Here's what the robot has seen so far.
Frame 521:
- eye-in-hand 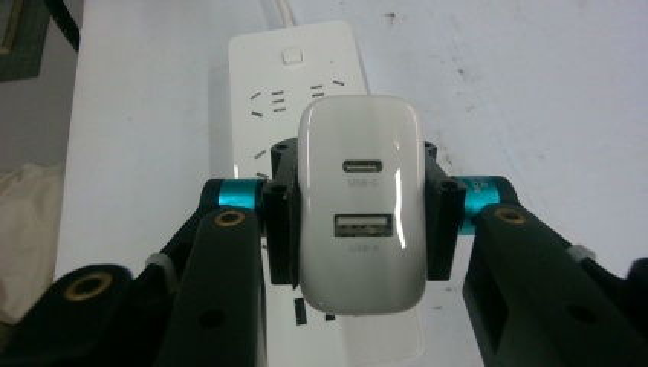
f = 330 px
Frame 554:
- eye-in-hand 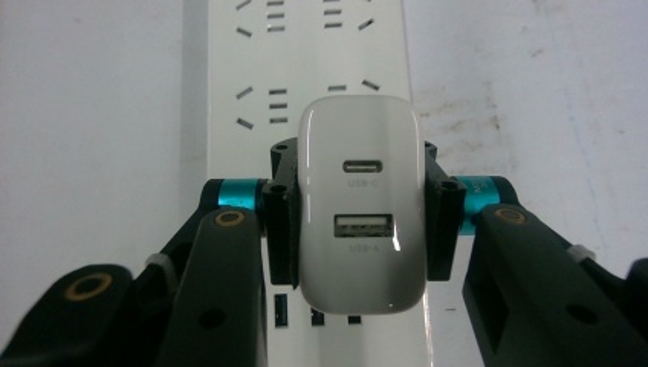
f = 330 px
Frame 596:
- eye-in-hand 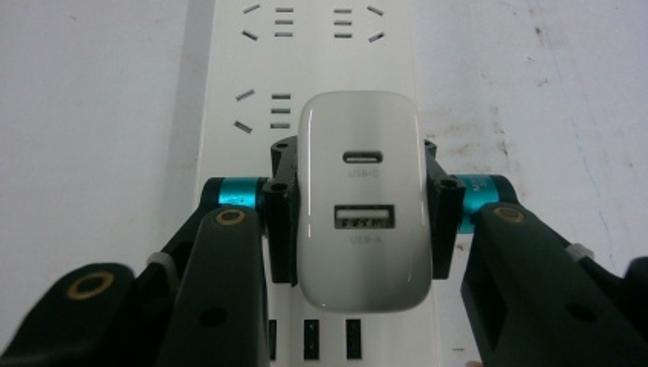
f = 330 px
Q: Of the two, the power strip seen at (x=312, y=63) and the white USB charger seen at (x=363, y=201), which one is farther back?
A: power strip
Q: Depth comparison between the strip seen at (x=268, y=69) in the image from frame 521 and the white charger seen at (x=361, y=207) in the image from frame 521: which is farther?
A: strip
